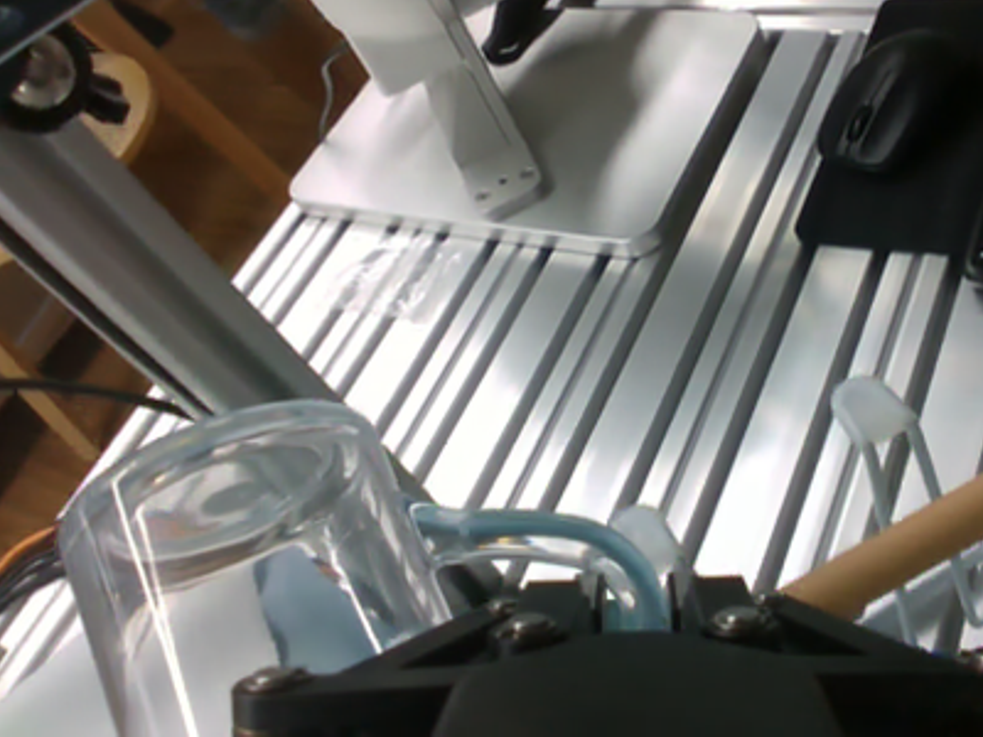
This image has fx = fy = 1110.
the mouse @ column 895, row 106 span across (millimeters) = 59
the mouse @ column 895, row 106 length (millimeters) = 95
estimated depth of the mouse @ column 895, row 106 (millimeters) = 604
